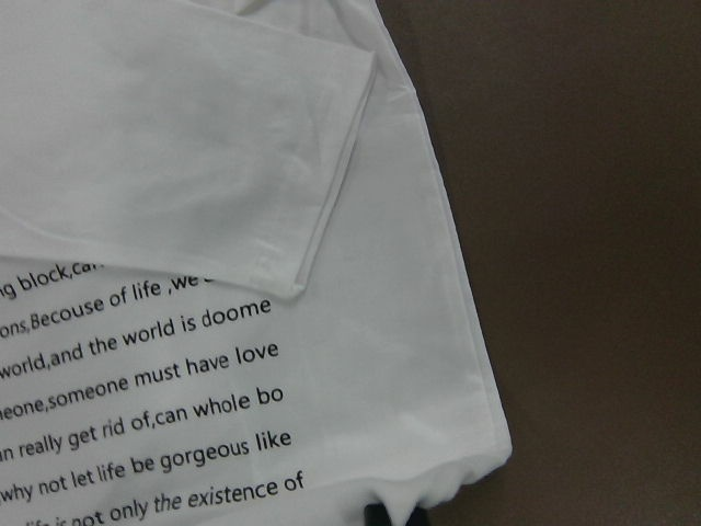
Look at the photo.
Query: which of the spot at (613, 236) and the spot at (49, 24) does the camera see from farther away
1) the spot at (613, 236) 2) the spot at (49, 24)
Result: 2) the spot at (49, 24)
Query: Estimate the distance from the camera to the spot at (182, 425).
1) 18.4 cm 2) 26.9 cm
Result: 2) 26.9 cm
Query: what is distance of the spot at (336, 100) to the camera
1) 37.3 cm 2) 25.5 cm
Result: 2) 25.5 cm
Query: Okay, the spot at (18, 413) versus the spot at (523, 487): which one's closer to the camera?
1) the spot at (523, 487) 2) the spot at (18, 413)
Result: 1) the spot at (523, 487)
